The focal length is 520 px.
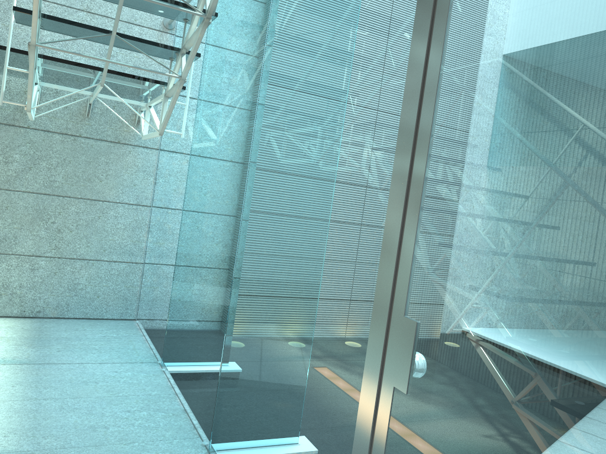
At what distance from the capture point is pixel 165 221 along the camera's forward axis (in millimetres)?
3174

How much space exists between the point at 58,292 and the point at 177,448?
1881mm

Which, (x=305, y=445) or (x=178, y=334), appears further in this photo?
(x=178, y=334)

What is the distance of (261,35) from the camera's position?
202 centimetres

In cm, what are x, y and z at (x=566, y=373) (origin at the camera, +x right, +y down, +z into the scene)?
(36, 23, 72)

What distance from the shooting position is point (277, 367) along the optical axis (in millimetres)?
1549

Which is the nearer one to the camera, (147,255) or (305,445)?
(305,445)

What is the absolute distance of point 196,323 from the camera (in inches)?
92.3

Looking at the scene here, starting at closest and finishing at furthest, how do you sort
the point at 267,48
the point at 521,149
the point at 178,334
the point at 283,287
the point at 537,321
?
the point at 537,321
the point at 521,149
the point at 283,287
the point at 267,48
the point at 178,334

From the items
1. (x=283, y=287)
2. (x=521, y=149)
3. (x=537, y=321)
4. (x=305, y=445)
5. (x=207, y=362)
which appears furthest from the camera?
(x=207, y=362)

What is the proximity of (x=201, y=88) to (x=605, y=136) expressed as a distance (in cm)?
233

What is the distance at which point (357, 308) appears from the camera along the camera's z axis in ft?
3.98

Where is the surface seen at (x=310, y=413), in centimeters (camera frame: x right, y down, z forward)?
(2, 53, 134)

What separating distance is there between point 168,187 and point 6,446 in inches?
67.0

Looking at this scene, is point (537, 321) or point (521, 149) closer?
point (537, 321)

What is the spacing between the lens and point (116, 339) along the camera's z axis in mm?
3219

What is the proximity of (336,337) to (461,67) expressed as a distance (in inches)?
26.9

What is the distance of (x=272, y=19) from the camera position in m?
1.94

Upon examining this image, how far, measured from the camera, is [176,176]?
3.07m

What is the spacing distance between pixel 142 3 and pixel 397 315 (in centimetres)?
197

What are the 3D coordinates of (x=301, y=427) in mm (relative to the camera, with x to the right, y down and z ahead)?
(-4, 575, 1380)

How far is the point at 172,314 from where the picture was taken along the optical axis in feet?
9.06

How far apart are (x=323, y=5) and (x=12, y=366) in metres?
2.26
